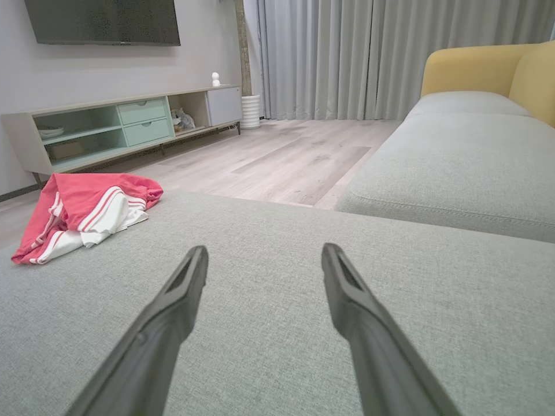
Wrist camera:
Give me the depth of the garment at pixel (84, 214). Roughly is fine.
That's 39cm.
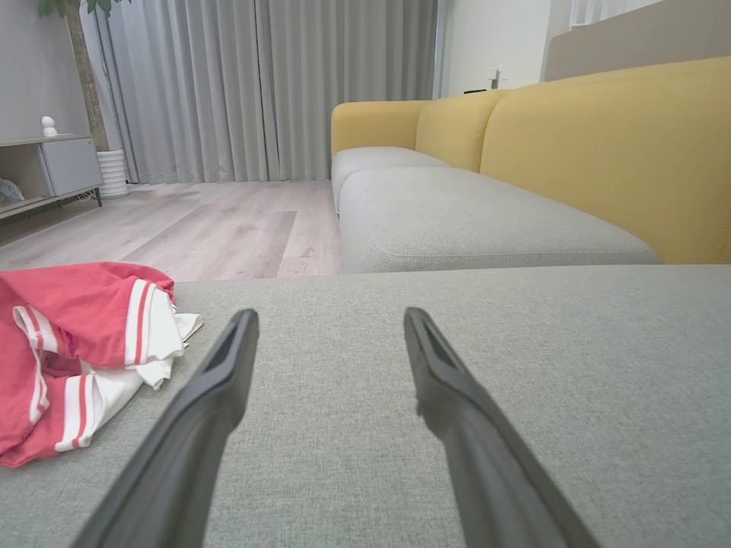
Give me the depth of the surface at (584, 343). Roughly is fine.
That's 32cm.
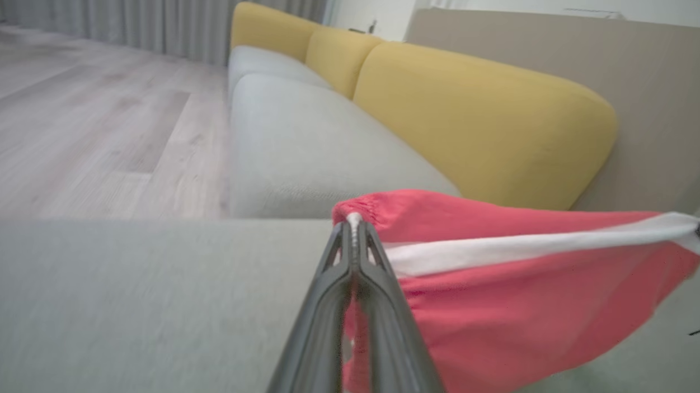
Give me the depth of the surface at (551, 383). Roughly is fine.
That's 24cm.
